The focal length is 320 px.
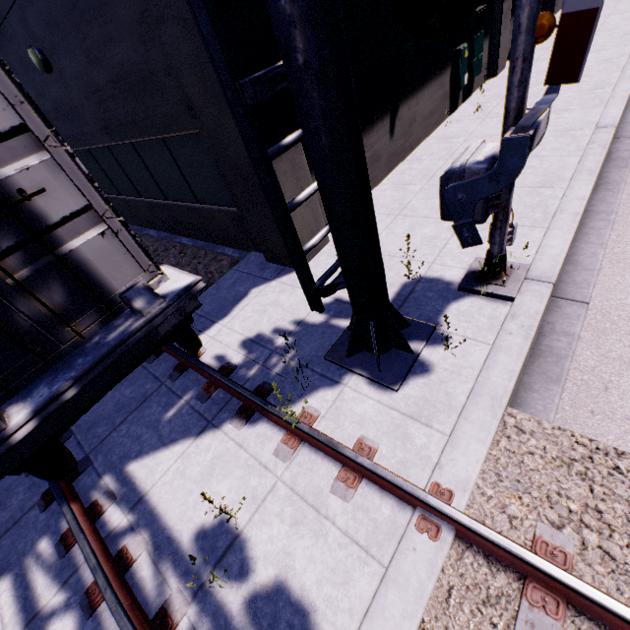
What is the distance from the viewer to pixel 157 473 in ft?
12.1

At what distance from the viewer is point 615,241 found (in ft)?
15.0

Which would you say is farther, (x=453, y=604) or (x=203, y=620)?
(x=203, y=620)

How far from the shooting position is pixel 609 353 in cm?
347

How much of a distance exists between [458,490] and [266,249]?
16.0 ft

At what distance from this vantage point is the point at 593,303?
3.96m

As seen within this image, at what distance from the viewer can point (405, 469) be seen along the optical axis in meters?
2.99

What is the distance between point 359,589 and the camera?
2.47m

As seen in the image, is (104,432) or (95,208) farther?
(104,432)

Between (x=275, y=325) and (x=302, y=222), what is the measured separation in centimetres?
192

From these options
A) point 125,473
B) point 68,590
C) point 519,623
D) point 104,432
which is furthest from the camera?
point 104,432

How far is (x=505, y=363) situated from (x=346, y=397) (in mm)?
1782

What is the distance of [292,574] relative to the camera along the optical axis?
2658mm

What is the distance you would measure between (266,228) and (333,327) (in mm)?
2291

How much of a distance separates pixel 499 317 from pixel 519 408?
3.72ft

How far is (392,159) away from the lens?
7.65m

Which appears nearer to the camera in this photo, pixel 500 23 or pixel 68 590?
pixel 68 590

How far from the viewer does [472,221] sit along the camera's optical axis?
140 inches

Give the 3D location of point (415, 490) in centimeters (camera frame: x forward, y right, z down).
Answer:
(268, 86, 149)

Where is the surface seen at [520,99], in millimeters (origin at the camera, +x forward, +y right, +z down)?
(2832, 1845, -1934)

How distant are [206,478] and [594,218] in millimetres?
6652

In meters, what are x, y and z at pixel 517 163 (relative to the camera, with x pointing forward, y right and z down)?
(2.92, 1.88, -1.40)

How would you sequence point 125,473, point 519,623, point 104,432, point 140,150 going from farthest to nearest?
point 140,150 → point 104,432 → point 125,473 → point 519,623
